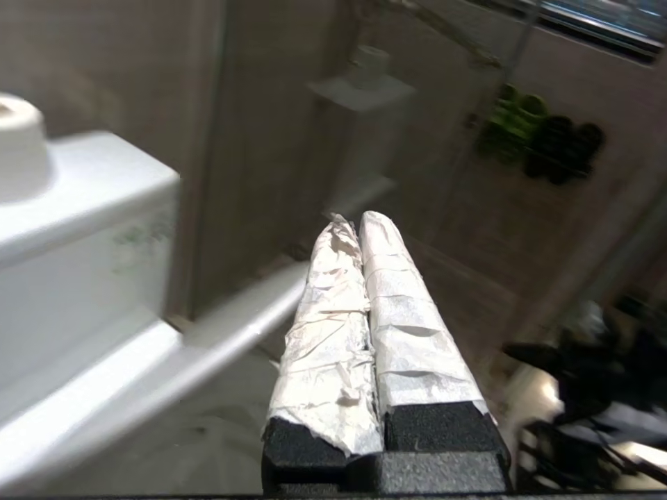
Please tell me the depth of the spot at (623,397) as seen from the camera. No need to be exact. 648 millimeters
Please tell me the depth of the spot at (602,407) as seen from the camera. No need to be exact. 659 millimeters
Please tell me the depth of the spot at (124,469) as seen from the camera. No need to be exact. 613 millimeters
